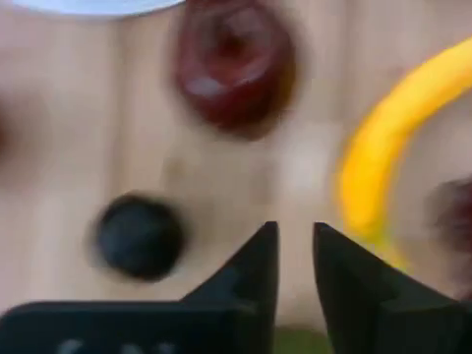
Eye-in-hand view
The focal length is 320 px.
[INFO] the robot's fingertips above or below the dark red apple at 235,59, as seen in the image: below
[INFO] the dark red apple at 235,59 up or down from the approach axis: up
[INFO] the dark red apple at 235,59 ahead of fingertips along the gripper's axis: 2 in
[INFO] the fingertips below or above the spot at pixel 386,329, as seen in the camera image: above
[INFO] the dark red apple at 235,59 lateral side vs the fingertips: left
